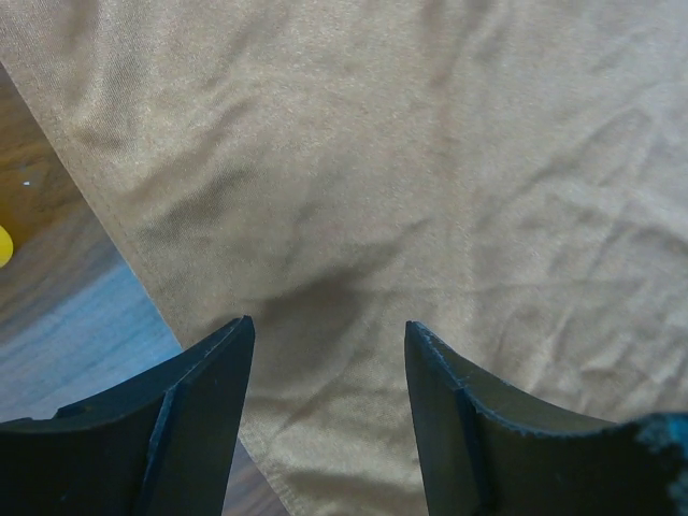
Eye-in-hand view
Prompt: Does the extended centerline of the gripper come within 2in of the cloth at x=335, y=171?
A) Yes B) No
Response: A

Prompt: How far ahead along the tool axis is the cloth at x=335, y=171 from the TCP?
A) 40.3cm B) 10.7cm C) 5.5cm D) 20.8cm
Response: C

